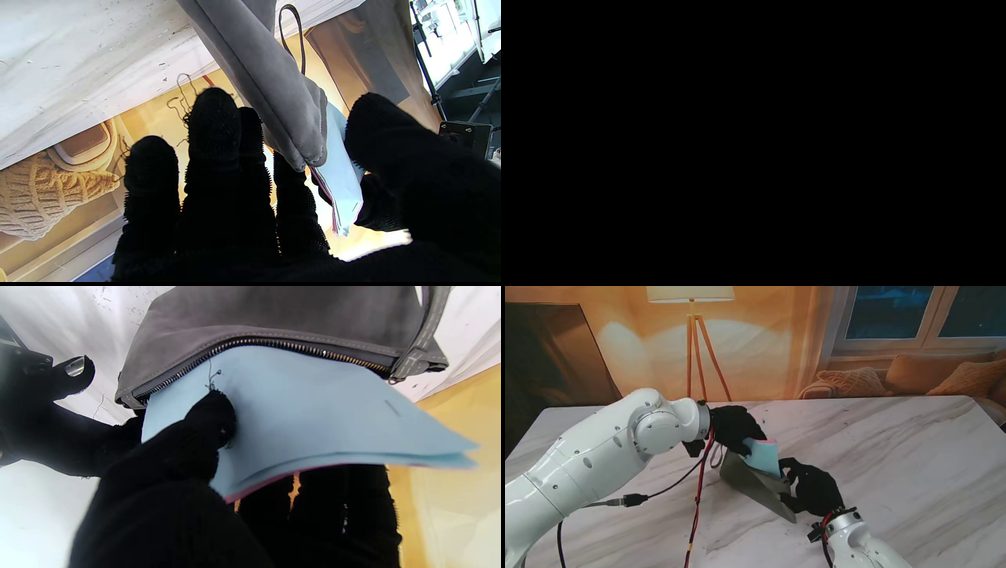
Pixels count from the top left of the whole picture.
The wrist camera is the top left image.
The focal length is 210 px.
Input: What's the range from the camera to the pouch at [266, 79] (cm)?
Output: Approximately 9.1 cm.
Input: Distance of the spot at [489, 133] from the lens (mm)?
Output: It's roughly 196 mm from the lens.
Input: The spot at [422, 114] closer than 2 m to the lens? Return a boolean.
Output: true
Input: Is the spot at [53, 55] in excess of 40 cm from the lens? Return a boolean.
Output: false
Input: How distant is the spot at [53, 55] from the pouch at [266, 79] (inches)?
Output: ~8.3 in
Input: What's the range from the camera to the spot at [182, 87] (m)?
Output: The spot at [182, 87] sits about 0.558 m away.
